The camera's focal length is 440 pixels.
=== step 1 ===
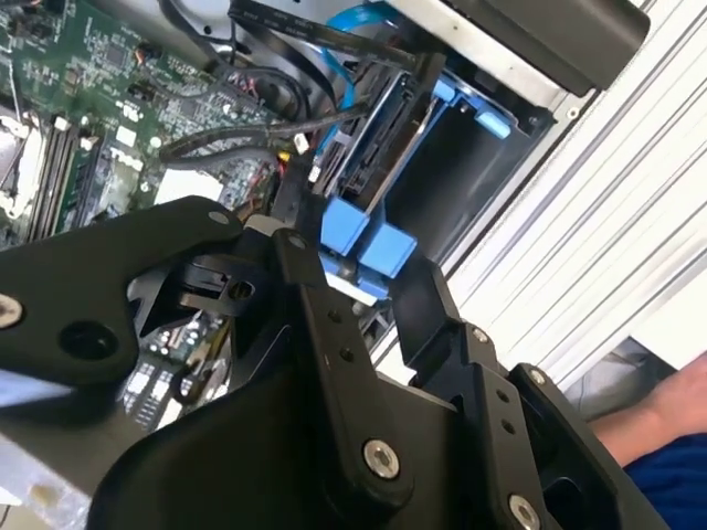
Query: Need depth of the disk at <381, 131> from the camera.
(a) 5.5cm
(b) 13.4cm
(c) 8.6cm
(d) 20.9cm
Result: (d)
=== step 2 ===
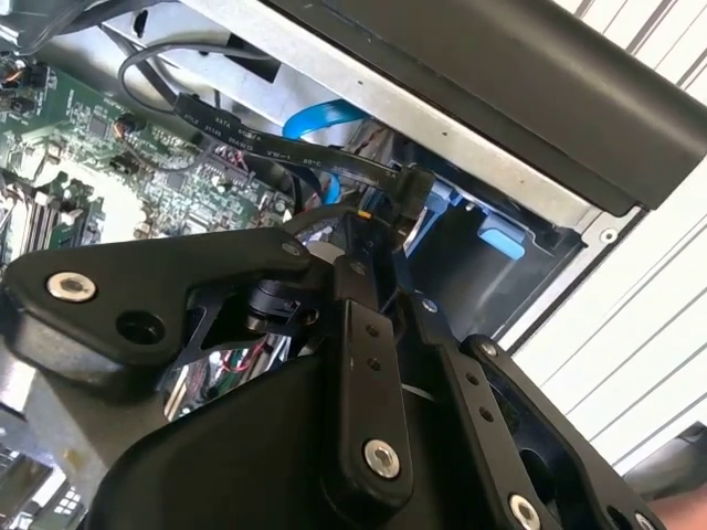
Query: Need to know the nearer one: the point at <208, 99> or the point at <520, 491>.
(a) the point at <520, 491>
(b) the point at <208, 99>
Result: (a)
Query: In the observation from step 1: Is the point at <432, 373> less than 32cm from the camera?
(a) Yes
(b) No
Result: (a)
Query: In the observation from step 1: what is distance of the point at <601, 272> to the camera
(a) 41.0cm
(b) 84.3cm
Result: (a)
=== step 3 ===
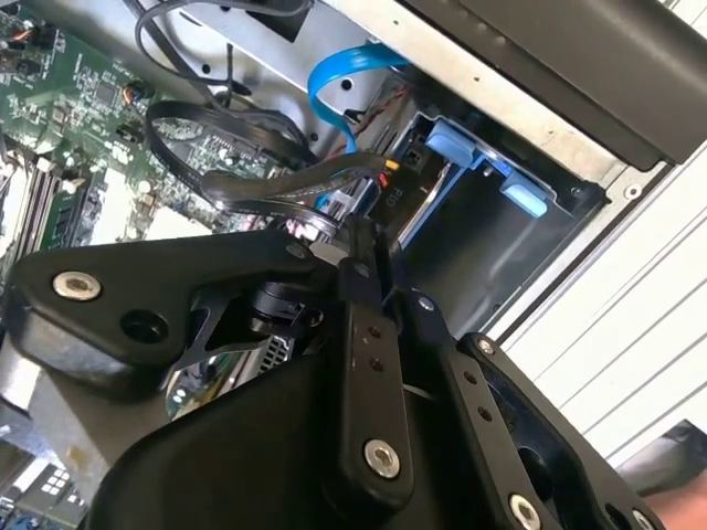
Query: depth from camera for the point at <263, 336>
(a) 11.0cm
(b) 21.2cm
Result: (a)
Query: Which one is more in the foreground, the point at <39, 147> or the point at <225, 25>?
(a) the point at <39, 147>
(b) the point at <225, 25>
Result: (b)
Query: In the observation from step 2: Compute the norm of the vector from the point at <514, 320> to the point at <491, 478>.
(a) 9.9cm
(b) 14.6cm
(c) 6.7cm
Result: (a)
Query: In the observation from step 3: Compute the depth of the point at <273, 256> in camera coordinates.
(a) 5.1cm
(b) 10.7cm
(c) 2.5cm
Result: (b)
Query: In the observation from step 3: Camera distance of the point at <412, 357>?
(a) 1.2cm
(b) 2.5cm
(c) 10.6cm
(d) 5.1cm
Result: (c)
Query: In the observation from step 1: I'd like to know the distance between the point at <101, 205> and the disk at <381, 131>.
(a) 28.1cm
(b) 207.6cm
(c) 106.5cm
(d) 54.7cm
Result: (a)
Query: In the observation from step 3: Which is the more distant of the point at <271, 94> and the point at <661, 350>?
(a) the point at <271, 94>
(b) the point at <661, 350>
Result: (b)
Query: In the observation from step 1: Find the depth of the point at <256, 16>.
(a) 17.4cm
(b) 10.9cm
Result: (a)
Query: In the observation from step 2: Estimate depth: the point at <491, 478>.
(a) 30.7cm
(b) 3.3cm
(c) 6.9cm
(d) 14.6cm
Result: (c)
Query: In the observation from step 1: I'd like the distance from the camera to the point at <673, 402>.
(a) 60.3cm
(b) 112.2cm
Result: (a)
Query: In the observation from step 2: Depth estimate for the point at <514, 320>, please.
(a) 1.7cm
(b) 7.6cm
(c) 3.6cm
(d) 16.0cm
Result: (d)
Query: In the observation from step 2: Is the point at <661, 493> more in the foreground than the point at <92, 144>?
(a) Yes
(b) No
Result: (b)
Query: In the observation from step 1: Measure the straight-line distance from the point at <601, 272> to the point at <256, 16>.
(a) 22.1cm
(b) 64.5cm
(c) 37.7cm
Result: (c)
